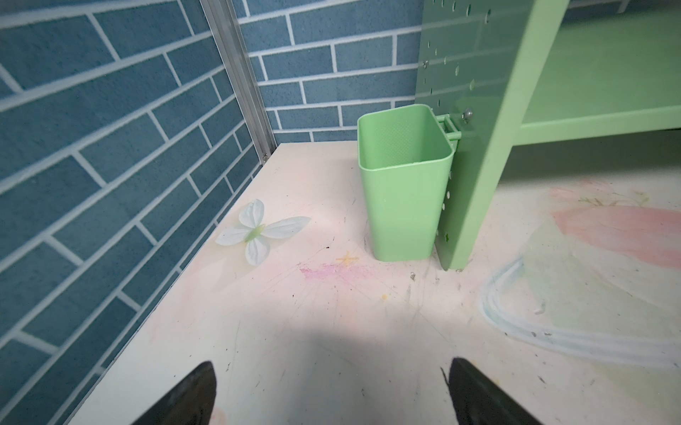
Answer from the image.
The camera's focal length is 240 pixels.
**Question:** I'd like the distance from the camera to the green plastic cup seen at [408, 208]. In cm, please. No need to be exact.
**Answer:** approximately 18 cm

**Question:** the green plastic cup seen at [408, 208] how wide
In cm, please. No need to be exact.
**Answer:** approximately 6 cm

